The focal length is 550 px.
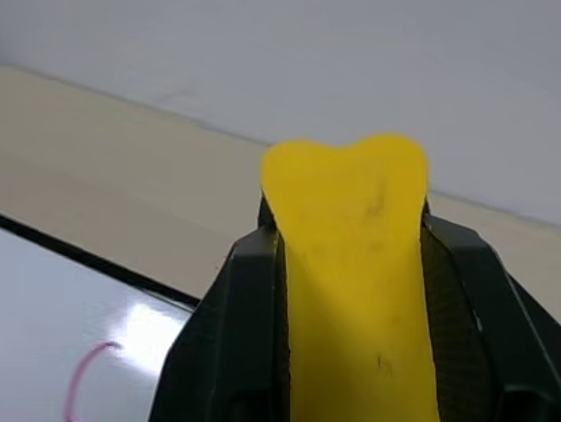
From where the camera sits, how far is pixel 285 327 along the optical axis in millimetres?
80

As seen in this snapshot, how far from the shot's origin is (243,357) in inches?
2.54

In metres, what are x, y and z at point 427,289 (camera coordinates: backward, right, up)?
(-0.089, 0.024, -0.013)

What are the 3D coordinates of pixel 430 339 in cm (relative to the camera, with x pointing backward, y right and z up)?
(-8.7, 2.4, -2.0)

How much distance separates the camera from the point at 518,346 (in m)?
0.07

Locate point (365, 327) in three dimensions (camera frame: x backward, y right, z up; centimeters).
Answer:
(-8.8, 1.4, -1.9)

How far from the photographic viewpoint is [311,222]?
3.76 inches

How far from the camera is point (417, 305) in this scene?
0.09m

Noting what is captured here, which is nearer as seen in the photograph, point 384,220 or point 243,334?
point 243,334

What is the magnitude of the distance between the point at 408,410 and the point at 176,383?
0.04 m

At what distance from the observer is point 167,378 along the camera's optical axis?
0.07 meters

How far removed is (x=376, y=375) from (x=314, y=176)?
0.04m

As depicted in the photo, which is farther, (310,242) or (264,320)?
(310,242)

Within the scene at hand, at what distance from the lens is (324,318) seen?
0.09 metres

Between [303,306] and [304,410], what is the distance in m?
0.02

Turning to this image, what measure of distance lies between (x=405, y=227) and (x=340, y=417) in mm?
33

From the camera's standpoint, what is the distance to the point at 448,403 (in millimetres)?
77

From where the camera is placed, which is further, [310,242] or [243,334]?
[310,242]

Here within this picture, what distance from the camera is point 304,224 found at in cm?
9.5
